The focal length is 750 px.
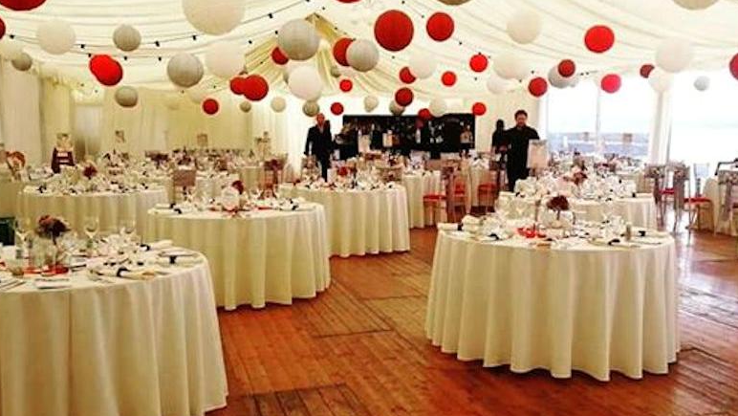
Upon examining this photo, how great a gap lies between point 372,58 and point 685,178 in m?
5.95

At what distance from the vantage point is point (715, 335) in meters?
5.77

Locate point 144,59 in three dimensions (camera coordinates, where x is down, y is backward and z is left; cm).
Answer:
(-254, -1296, 384)

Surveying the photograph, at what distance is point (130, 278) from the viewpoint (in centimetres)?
370

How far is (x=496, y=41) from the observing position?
11128 millimetres

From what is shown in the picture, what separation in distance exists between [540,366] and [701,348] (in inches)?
56.9

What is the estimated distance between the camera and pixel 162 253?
4.32 metres

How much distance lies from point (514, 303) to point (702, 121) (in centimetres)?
3591

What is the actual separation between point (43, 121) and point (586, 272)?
46.2ft

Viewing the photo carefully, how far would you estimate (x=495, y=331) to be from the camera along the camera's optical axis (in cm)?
486

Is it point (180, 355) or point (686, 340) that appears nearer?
point (180, 355)

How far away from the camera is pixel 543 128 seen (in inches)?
722

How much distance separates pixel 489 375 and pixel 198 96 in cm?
1364

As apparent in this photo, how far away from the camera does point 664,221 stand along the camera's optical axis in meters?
12.2

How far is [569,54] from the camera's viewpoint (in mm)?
11441

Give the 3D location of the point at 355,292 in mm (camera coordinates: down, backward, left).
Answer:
(815, -7234, 134)

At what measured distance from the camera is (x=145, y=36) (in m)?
10.0

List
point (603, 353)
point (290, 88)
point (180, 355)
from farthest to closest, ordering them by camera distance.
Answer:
1. point (290, 88)
2. point (603, 353)
3. point (180, 355)

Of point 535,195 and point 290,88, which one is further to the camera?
point 290,88

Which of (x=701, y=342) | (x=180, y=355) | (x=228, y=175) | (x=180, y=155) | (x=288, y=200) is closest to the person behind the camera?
(x=180, y=355)

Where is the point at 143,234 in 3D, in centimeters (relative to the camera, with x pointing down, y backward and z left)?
(30, -845, 252)

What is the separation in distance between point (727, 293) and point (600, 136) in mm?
10394

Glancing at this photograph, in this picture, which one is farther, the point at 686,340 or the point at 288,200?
the point at 288,200
